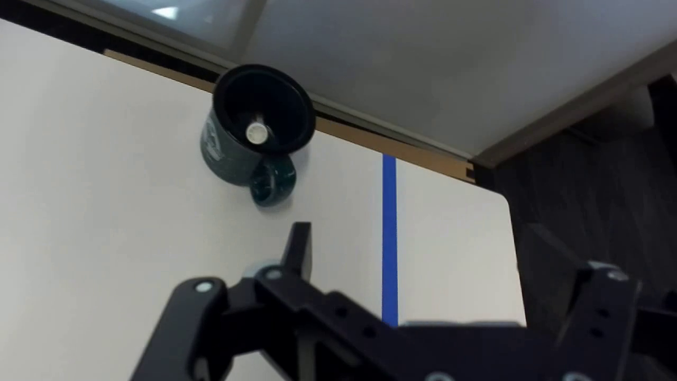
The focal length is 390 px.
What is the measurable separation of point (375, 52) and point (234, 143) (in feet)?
3.517

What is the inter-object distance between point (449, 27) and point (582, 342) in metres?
1.285

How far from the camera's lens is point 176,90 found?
17.20 inches

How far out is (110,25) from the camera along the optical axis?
1.227 meters

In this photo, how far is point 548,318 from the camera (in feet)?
5.815

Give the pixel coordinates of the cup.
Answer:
(230, 154)

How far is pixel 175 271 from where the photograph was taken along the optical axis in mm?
369

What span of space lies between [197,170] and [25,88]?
168 mm

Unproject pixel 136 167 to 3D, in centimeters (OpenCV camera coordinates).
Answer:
(-20.3, -2.5, 38.6)

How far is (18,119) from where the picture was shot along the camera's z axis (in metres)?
0.351

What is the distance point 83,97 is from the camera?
0.385 metres

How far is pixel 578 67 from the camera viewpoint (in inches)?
52.86

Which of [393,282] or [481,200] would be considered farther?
[481,200]

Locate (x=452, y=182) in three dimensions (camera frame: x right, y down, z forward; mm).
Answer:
(176, -16, 612)

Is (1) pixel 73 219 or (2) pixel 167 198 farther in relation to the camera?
(2) pixel 167 198

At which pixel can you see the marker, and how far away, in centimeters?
[257,133], 34.9 centimeters

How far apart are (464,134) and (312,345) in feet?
5.844

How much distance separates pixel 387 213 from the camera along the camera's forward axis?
20.64 inches

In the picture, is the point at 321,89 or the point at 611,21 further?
the point at 321,89
